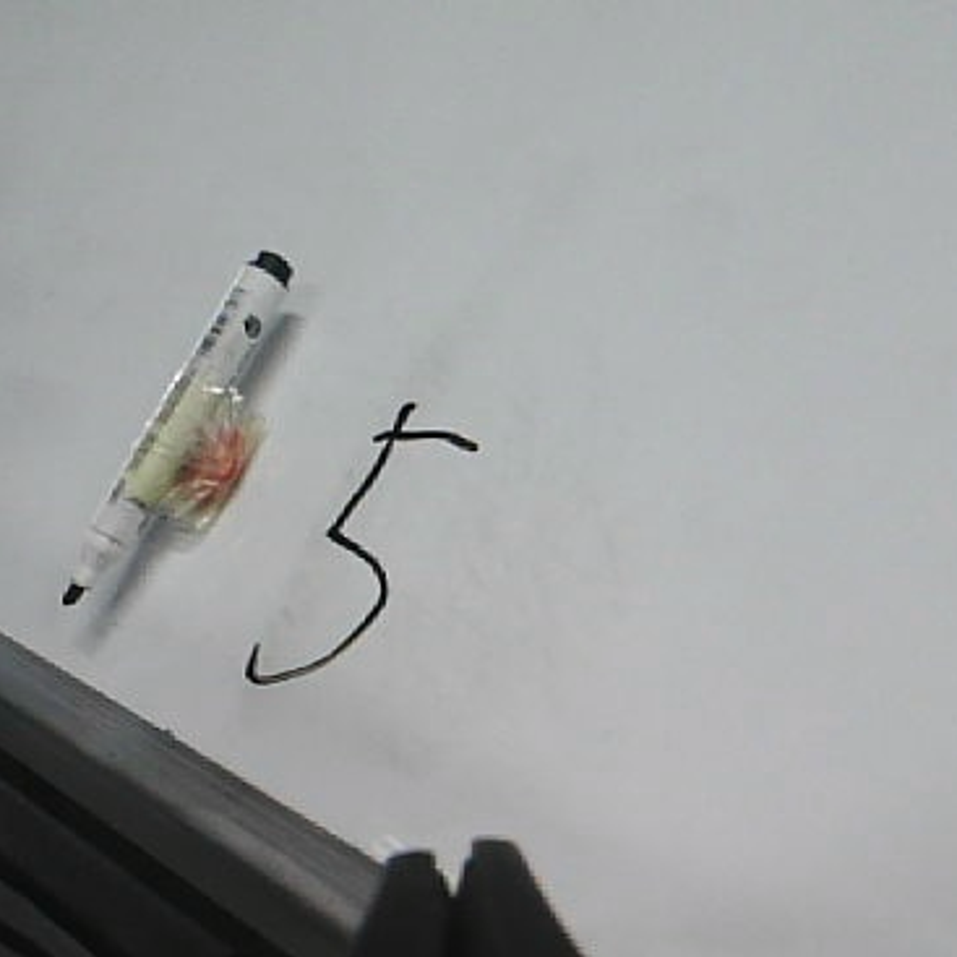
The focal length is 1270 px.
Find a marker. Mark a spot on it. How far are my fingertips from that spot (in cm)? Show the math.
Where the fingertips would meet: at (469, 945), depth ~ 11.7 cm
Marker: at (246, 319), depth ~ 42.2 cm
Forward = object depth - fingertip depth = 42.2 - 11.7 = 30.5 cm
Right of the fingertips ~ -7.2 cm
Down from the fingertips ~ -12.4 cm
Straight-line distance = sqrt(forward**2 + right**2 + down**2) = sqrt(30.5**2 + (-7.2)**2 + (-12.4)**2) = 33.7 cm
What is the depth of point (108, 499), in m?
0.427
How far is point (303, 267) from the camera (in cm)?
44.4
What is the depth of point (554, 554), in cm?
34.2
